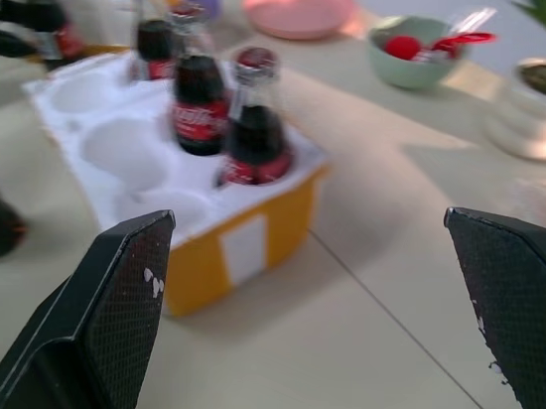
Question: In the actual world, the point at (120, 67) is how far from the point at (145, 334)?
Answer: 37.4 cm

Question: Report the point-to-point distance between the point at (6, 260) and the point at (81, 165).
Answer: 14.1 cm

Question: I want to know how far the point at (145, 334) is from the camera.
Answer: 7.8 cm

